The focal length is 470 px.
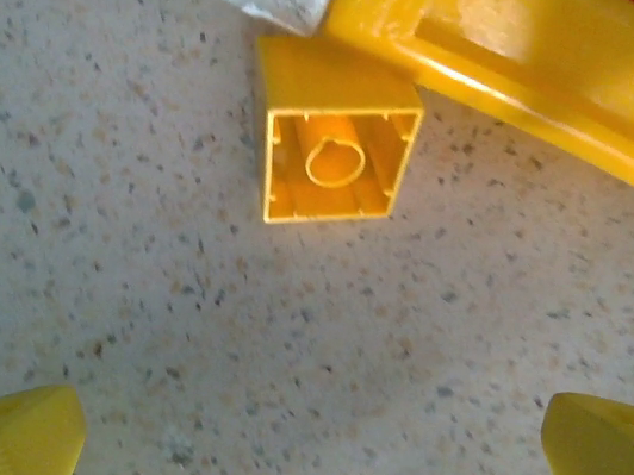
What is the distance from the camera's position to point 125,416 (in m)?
0.11

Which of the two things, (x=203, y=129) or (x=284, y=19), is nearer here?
(x=284, y=19)

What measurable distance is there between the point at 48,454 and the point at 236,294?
52 mm

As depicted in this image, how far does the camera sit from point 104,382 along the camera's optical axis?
0.11 m

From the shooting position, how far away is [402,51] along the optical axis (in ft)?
0.29

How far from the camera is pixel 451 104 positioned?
0.13 metres

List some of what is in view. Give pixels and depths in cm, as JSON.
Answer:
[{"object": "upturned yellow lego", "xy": [340, 161], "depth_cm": 10.3}, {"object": "yellow bin", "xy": [518, 44], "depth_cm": 8.7}]

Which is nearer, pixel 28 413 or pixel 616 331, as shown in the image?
pixel 28 413

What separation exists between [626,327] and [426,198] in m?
0.07

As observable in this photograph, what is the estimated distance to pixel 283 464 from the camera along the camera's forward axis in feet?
0.39

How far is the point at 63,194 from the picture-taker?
109 mm

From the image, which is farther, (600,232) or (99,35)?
(600,232)

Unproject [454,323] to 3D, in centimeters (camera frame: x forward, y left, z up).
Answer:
(12.8, -3.8, -2.4)

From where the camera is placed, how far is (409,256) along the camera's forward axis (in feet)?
0.41

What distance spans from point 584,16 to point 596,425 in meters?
0.07

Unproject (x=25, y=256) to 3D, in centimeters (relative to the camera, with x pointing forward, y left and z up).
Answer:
(10.8, 6.9, -0.5)

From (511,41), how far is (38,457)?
11.3 cm

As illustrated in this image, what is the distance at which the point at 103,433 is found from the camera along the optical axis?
11.2cm
